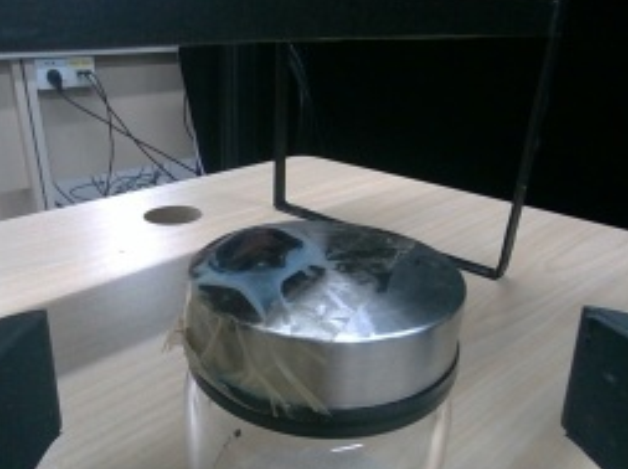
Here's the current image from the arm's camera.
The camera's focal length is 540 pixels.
Question: Across, is the lid near (x=326, y=303) bigger than 0.09 m? (yes/no)
Answer: no

